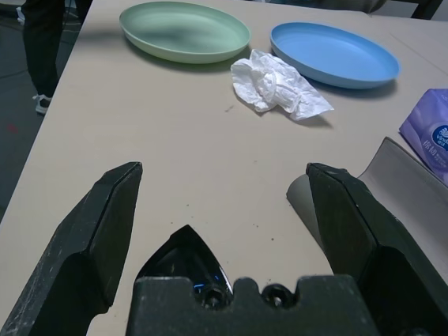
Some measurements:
Give me the longest visible dimension of the white tissue. Report lengths in m.
Approximately 0.095 m
Camera-wise, the pale blue plate or the white tissue, which is closer?
The white tissue
